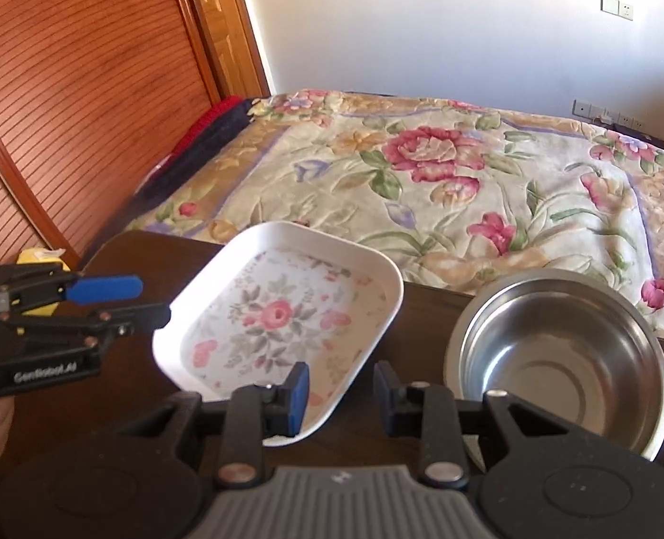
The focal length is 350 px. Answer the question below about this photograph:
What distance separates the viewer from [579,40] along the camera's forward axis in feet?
3.383

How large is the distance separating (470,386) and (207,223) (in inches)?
27.16

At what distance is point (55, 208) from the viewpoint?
629mm

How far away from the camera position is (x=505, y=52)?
1.275m

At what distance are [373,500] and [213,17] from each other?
80.35 inches

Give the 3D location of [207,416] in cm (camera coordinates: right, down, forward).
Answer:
(-3.2, 3.7, 8.1)

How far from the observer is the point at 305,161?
0.849 metres

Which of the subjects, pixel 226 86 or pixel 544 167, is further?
pixel 226 86

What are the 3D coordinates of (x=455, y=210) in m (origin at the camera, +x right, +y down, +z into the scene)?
(0.243, -0.119, 0.663)

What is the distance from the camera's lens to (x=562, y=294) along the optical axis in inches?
6.33

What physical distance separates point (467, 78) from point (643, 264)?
4.449ft

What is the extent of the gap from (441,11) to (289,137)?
109.5cm

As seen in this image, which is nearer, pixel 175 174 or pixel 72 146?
pixel 72 146

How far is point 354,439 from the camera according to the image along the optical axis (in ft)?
0.563

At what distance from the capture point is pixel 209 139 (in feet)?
3.066

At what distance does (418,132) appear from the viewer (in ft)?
2.895
